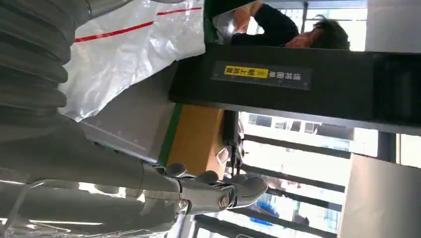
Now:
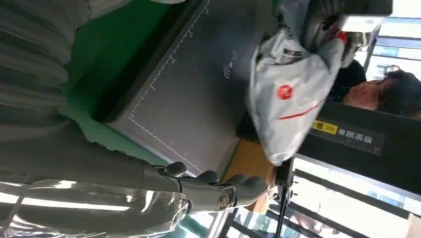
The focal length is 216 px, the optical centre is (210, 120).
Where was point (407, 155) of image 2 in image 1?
[332, 84]
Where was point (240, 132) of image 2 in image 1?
[176, 94]
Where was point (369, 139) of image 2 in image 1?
[298, 76]
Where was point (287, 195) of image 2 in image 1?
[237, 154]
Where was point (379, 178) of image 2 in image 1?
[310, 111]
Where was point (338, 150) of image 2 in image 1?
[272, 93]
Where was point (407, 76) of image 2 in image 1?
[331, 24]
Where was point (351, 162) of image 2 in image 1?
[285, 102]
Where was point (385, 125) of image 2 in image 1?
[310, 59]
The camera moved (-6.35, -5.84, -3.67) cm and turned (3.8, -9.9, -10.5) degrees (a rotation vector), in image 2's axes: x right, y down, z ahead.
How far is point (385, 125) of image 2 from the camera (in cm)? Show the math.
Same point in image 1: (310, 59)
Lens distortion: small
With the camera's turn undone = (310, 59) rotated by (-3.8, 9.9, 10.5) degrees = (367, 93)
Parallax in y = 93 - 125 = -32 px
Pixels from centre = 93 - 120 = -27 px
Depth = (focal length * move down - pixels from centre * move ahead) / parallax = (216 * (-5.84) - (-27) * (-3.67)) / (-32) = (-1261.44 - 99.09) / (-32) = -1360.53 / (-32) = 42.5 cm
